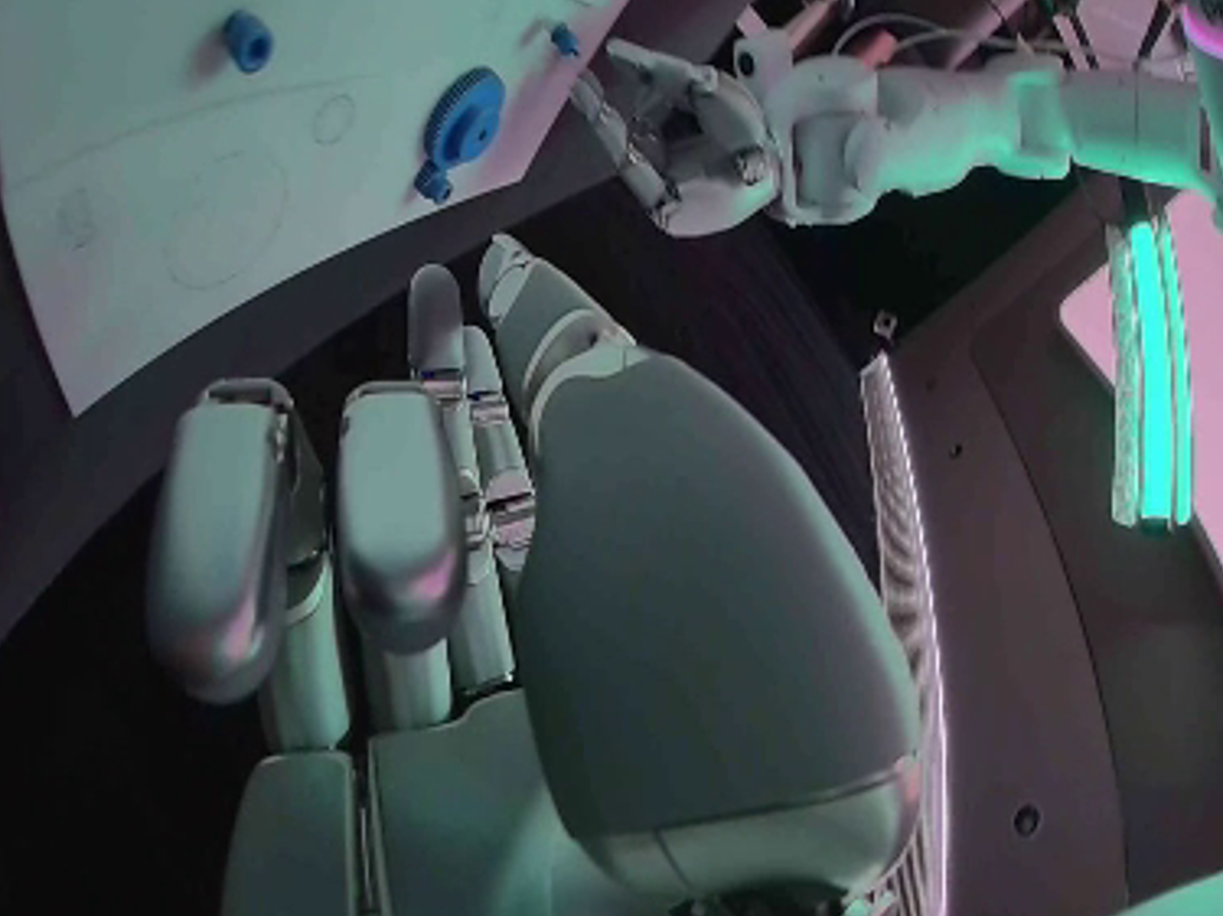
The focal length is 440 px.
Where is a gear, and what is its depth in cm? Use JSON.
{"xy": [464, 128], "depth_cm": 23.7}
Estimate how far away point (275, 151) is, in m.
0.146
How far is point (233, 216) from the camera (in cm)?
14.7
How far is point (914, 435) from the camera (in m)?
2.344
